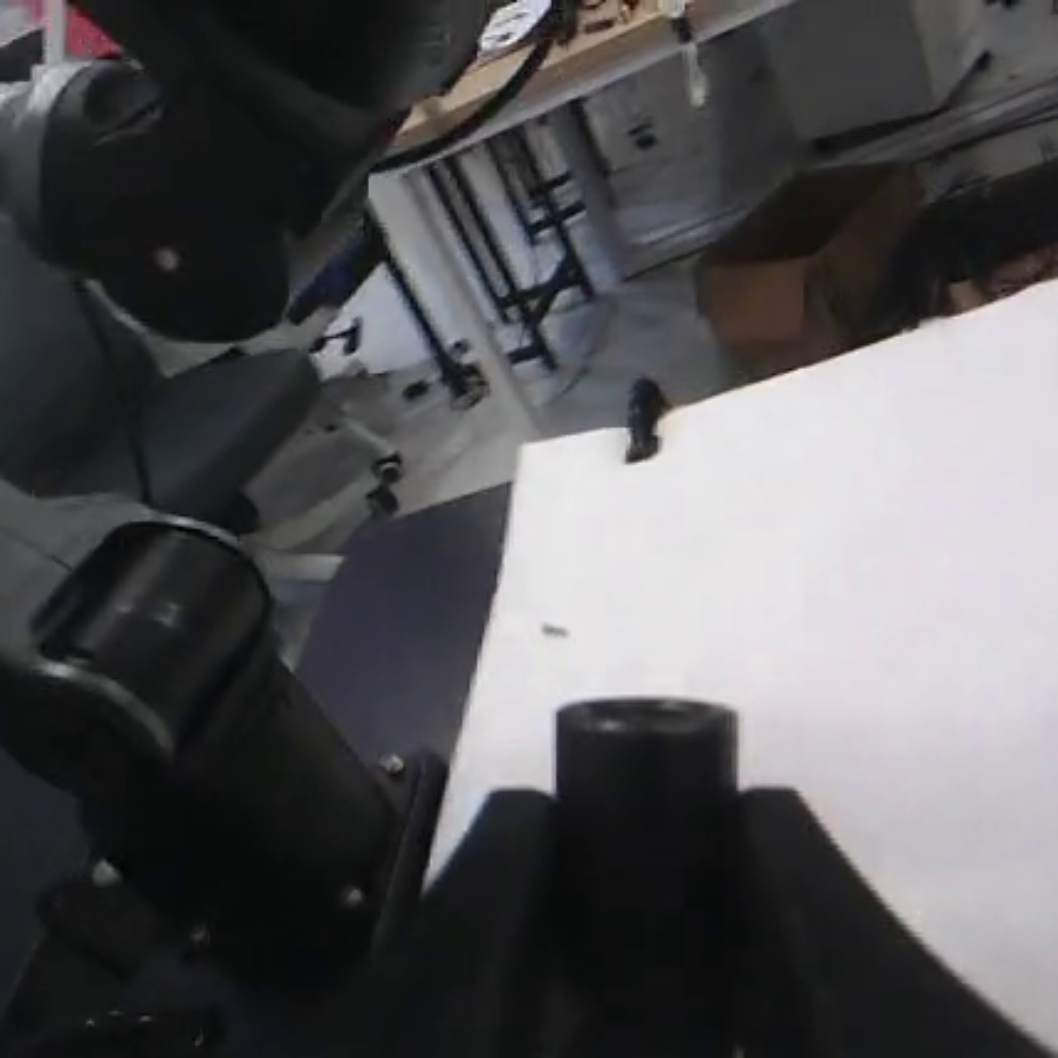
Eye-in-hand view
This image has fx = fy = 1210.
From where this photo was taken, how far away is the box? Report lengths in feet. Answer in JSON.
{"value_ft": 6.3}
Measure the width of the box from the image. Report lengths in feet. Answer in JSON.
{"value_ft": 1.4}
